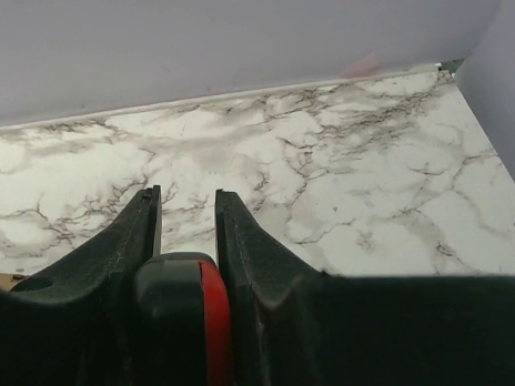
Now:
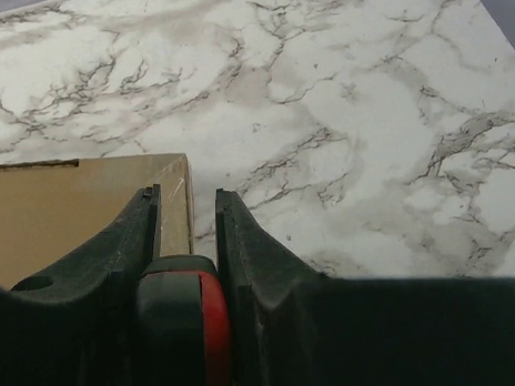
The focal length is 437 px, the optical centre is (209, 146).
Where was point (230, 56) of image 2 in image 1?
[254, 189]
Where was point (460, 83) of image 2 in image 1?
[476, 245]
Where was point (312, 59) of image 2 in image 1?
[332, 201]
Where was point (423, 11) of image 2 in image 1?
[445, 166]
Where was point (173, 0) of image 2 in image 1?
[208, 127]
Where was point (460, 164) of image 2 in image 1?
hidden
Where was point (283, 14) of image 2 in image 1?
[309, 154]
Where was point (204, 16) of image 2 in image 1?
[235, 146]
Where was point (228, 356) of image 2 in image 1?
on the gripper
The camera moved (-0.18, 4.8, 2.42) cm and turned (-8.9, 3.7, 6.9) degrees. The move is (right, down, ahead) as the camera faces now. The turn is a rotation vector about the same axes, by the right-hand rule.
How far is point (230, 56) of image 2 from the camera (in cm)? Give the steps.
Match in image 1: (254, 189)
Lens distortion: small
Corrected for the turn = (254, 189) rotated by (8.9, -3.7, -6.9) degrees = (226, 117)
Parallax in y = 117 − 56 = 61 px
Pixels from centre = 117 − 146 = -29 px
Depth = (focal length × move down − pixels from centre × move ahead) / parallax = (437 × 4.8 − (-29) × 2.42) / 61 = (2097.6 − (-70.18)) / 61 = 2167.78 / 61 = 35.5 cm
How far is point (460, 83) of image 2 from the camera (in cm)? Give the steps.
Match in image 1: (476, 245)
Lens distortion: small
Corrected for the turn = (476, 245) rotated by (8.9, -3.7, -6.9) degrees = (440, 144)
Parallax in y = 144 − 83 = 61 px
Pixels from centre = 144 − 146 = -2 px
Depth = (focal length × move down − pixels from centre × move ahead) / parallax = (437 × 4.8 − (-2) × 2.42) / 61 = (2097.6 − (-4.84)) / 61 = 2102.44 / 61 = 34.5 cm
